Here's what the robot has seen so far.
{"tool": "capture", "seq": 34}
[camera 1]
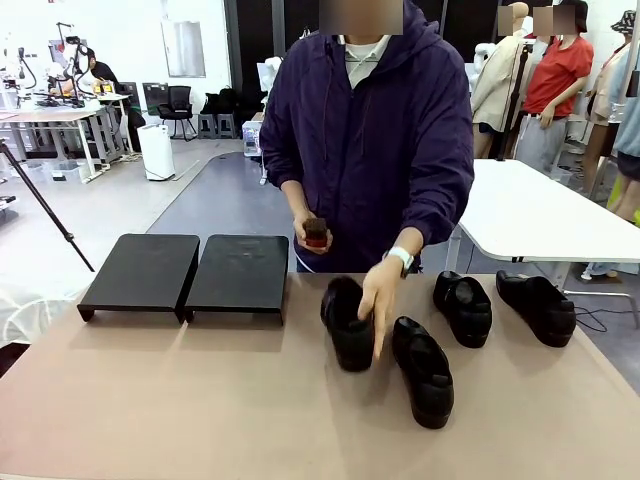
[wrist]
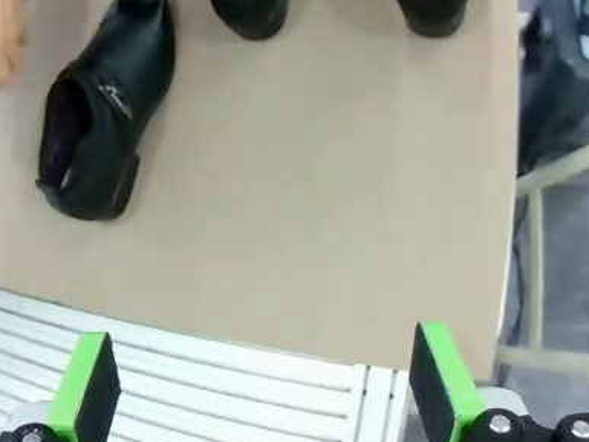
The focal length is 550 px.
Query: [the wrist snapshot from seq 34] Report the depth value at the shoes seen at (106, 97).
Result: Roughly 483 mm.
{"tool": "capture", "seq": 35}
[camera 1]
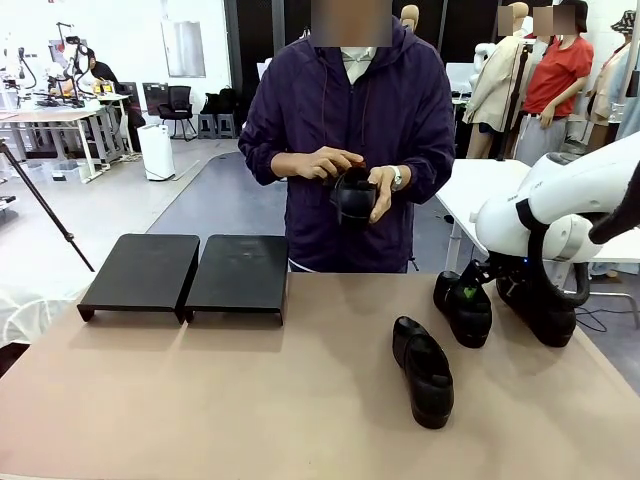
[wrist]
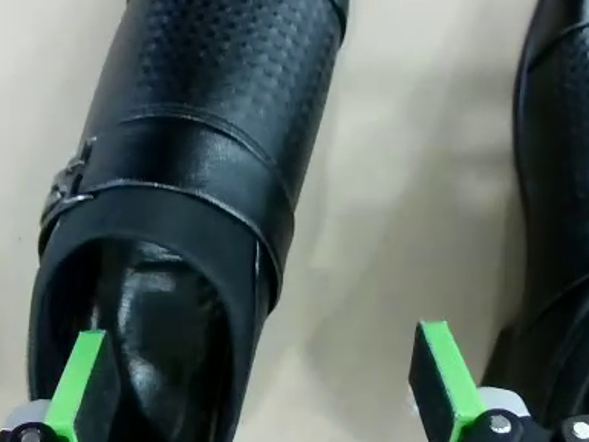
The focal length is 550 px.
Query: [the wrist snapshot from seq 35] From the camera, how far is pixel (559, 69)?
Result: It's 200 mm away.
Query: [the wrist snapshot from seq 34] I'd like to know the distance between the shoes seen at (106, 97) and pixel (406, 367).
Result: Approximately 361 mm.
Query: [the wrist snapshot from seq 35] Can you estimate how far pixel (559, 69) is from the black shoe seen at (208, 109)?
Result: 140 mm
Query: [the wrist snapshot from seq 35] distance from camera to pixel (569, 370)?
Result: Depth: 163 mm.
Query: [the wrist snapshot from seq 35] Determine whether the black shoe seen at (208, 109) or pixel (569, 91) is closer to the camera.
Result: The black shoe seen at (208, 109) is nearer the lens.
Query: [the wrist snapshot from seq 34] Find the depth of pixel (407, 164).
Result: The camera is 488 mm from pixel (407, 164).
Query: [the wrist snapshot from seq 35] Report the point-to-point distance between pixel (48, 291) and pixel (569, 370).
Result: It's about 160 mm.
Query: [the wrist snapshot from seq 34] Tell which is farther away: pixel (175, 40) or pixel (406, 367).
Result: It would be pixel (175, 40).
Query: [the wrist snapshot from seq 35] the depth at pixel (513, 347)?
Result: Roughly 215 mm.
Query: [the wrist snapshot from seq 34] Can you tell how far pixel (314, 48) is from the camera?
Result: Around 525 mm.
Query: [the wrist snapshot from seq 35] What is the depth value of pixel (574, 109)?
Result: Roughly 192 mm.
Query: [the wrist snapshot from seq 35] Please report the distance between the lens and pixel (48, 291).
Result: The depth is 136 mm.
